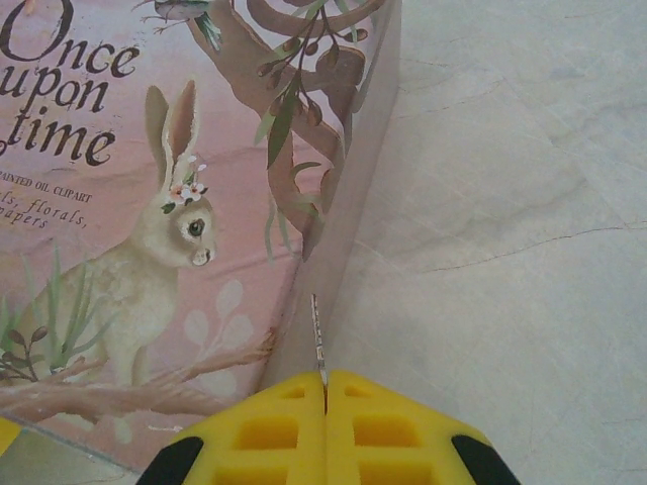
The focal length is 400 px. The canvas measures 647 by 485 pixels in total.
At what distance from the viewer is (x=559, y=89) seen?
18.2 centimetres

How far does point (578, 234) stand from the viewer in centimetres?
16.5

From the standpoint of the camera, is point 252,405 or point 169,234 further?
point 169,234

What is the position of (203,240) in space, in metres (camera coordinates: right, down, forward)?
(-0.028, -0.001, 0.097)

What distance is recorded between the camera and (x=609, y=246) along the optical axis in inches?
6.36

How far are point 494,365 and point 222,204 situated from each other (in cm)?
12.6

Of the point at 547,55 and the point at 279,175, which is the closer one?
the point at 279,175

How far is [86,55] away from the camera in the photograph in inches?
4.66

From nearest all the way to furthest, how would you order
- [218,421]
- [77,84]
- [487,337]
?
[218,421]
[77,84]
[487,337]

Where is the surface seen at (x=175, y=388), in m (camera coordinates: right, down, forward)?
(-0.033, 0.033, 0.090)

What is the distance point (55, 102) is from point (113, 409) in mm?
90

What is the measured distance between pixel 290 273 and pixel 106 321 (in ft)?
0.155

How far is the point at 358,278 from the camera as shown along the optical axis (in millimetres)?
176

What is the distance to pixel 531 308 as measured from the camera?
6.34 inches

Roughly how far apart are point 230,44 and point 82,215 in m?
0.062

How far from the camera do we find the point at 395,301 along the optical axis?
0.171 m

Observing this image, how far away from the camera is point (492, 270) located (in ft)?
0.549

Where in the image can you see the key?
(318, 338)
